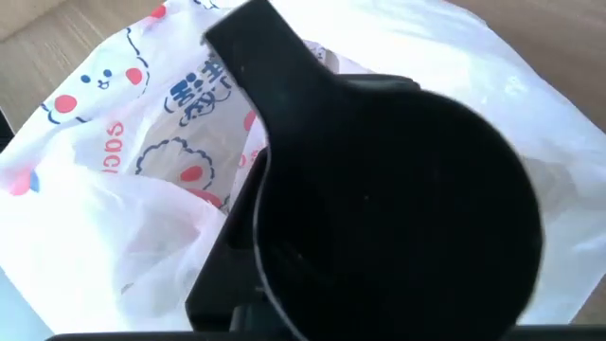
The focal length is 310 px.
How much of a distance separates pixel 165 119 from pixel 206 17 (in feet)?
0.284

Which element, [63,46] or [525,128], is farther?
[63,46]

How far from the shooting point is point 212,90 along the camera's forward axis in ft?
0.848

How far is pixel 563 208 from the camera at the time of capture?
0.131m

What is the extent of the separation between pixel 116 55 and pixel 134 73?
1.4 cm

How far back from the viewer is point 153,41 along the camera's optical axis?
0.215 m

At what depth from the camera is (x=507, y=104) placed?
0.139 meters

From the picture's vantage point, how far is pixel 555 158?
132 millimetres

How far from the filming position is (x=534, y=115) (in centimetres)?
13.3

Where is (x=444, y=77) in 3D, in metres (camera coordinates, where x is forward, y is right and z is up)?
(0.154, 0.071, 0.046)

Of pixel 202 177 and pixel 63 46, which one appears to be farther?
pixel 63 46

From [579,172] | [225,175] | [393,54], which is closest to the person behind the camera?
[579,172]

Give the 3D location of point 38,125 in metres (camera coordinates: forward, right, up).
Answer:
(0.163, -0.140, 0.023)

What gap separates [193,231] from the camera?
175 mm

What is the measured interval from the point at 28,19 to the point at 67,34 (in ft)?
0.195

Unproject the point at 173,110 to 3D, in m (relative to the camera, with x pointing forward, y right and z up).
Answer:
(0.247, -0.103, 0.047)

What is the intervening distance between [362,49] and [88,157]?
181 mm

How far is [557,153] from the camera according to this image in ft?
0.427

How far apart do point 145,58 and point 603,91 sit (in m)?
0.339

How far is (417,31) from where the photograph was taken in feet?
0.535

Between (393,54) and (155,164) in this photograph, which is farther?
(155,164)

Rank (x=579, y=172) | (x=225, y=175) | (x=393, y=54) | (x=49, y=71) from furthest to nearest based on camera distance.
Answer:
(x=49, y=71) → (x=225, y=175) → (x=393, y=54) → (x=579, y=172)
